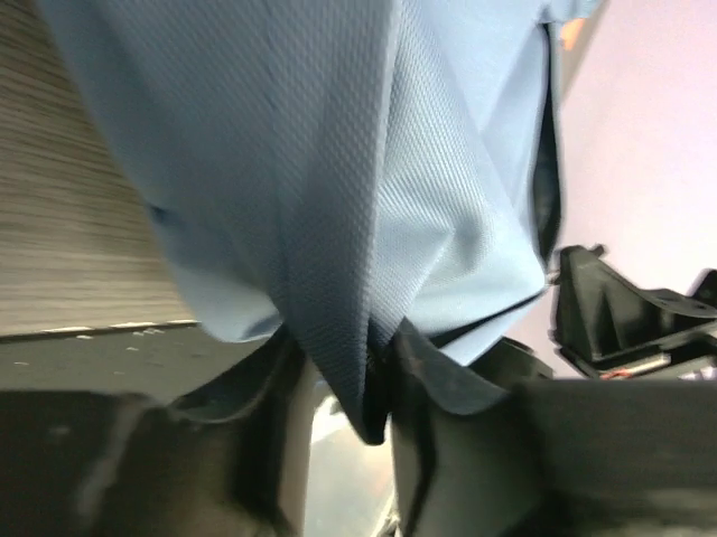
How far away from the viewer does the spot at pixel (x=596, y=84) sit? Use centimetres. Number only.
74.9

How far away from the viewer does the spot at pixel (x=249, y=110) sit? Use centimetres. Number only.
9.1

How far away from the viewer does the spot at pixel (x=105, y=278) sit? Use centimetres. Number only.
15.5

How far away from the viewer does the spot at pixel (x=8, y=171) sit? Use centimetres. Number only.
11.9

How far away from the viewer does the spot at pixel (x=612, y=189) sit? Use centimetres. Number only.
73.3

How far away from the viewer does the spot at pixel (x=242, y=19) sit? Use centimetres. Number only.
8.5

